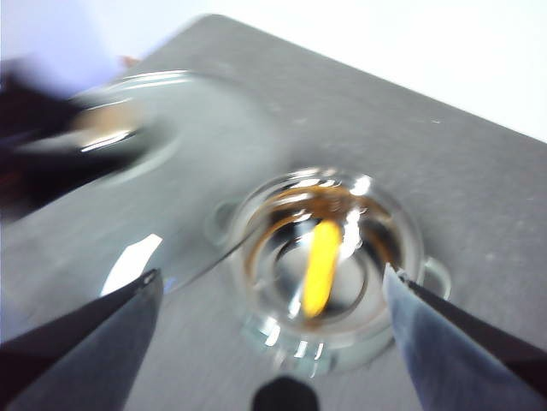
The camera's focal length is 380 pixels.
- the corn grasp width (inches): 1.5
- nearer of the lid and the pot: pot
